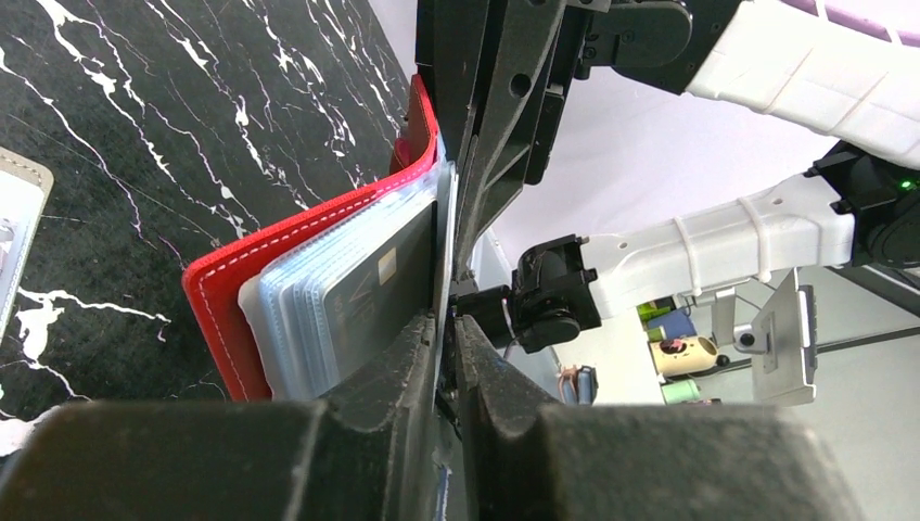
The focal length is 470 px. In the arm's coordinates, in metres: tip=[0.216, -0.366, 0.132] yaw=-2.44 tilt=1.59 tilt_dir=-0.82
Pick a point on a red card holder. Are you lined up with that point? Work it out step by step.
Red card holder: at (215, 276)
Going straight down, the gripper lands at: (171, 395)
Error right in the picture ≈ -0.058 m, after correcting for the viewing angle (in raw pixels, the point is right of the landing spot)
Error up in the picture ≈ -0.015 m, after correcting for the viewing angle (in raw pixels, the point is above the landing spot)
Picture right, in the arm's axes = (cos(yaw), sin(yaw)) = (cos(-2.44), sin(-2.44)) = (-0.764, -0.645)
Picture up, in the arm's axes = (-sin(yaw), cos(yaw)) = (0.645, -0.764)
Move = error right × picture right + error up × picture up = -0.058 × (-0.764, -0.645) + (-0.015) × (0.645, -0.764) = (0.035, 0.049) m
Goal = tip + move = (0.216, -0.366) + (0.035, 0.049) = (0.251, -0.317) m
Length of the move = √(0.035² + 0.049²) = 0.060 m
Lined up (within 0.02 m)? 0.060 ≥ 0.02, so no
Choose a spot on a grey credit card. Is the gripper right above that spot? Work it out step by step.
Grey credit card: at (381, 293)
Going straight down, the gripper lands at: (171, 395)
Error right in the picture ≈ -0.015 m, after correcting for the viewing angle (in raw pixels, the point is right of the landing spot)
Error up in the picture ≈ 0.005 m
Picture right, in the arm's axes = (cos(yaw), sin(yaw)) = (cos(-2.44), sin(-2.44)) = (-0.764, -0.645)
Picture up, in the arm's axes = (-sin(yaw), cos(yaw)) = (0.645, -0.764)
Move = error right × picture right + error up × picture up = -0.015 × (-0.764, -0.645) + 0.005 × (0.645, -0.764) = (0.015, 0.006) m
Goal = tip + move = (0.216, -0.366) + (0.015, 0.006) = (0.231, -0.360) m
Length of the move = √(0.015² + 0.006²) = 0.016 m
Lined up (within 0.02 m)? 0.016 < 0.02, so yes
